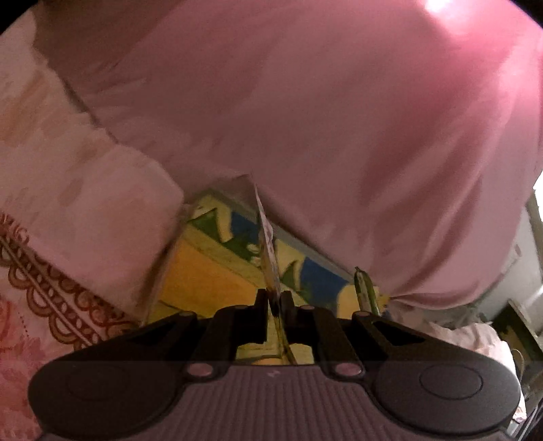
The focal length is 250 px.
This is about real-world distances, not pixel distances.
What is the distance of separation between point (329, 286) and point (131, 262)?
296 millimetres

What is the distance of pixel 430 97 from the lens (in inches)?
13.53

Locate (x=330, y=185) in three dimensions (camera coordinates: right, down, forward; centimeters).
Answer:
(9.8, -8.9, 43.3)

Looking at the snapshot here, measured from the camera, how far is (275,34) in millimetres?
319

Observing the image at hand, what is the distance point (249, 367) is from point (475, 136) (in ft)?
1.526

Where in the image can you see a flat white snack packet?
(268,251)

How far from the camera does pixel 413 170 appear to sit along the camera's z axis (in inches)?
14.90

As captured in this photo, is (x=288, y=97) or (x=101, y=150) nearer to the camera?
(x=101, y=150)

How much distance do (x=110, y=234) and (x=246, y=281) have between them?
0.531 feet

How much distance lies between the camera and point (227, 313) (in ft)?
0.316

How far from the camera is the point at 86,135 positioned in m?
0.231

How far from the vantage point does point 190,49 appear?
328 millimetres

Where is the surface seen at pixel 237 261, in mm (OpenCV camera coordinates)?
(-46, 32, 307)

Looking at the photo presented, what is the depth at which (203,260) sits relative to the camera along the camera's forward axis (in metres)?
0.266

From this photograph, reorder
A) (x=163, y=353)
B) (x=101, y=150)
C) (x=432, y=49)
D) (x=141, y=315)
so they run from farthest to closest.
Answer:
(x=432, y=49) → (x=101, y=150) → (x=141, y=315) → (x=163, y=353)

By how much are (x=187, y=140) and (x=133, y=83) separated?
17.2 centimetres

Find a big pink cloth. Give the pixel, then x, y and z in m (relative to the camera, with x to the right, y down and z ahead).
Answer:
(322, 136), at (0.085, -0.176, 0.416)

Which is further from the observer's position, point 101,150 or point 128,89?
point 128,89

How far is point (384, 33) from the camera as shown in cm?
32.3

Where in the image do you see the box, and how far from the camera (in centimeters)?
(204, 278), 24.8 centimeters
